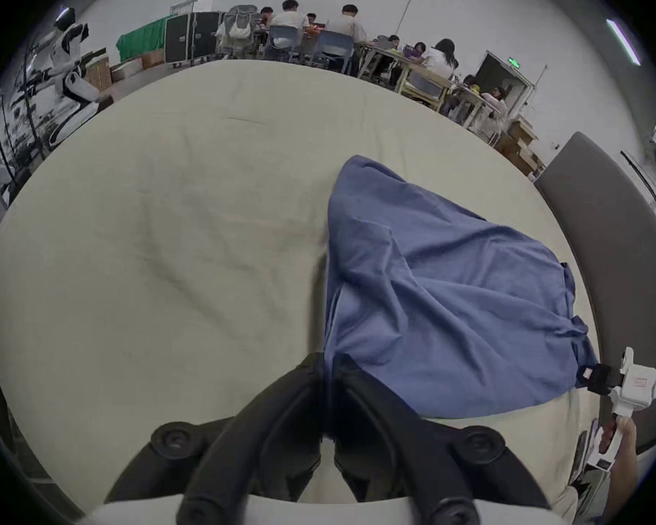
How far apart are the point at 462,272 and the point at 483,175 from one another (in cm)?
46.8

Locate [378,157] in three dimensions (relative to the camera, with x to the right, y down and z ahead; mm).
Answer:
(84, -177, 324)

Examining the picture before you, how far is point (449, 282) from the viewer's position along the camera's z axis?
0.190 metres

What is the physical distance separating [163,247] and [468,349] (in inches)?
11.83

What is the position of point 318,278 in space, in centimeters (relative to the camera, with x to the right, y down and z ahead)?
(-0.8, 1.4, 18.8)

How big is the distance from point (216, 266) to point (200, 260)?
0.017m

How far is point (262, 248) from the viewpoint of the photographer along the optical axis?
190 millimetres

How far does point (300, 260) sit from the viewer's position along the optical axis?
0.192 metres

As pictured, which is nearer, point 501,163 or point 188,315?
point 188,315

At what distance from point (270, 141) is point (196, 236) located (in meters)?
0.193

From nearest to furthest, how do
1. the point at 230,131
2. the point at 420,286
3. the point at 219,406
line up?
the point at 219,406
the point at 420,286
the point at 230,131

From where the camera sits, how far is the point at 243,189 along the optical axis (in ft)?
0.727

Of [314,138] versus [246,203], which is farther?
[314,138]

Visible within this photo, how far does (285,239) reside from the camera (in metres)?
0.200

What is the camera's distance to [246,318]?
15.6 cm

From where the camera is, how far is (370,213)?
0.212 metres

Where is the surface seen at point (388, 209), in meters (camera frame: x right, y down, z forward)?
(0.066, -0.058, 0.222)

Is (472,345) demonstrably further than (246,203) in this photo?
No

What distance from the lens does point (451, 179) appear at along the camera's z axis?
367 mm

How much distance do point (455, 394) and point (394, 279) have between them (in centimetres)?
11.8

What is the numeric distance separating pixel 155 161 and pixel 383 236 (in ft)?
1.067

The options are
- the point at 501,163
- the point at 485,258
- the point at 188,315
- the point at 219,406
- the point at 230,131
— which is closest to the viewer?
the point at 219,406

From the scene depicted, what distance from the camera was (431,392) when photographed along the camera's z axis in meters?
0.137
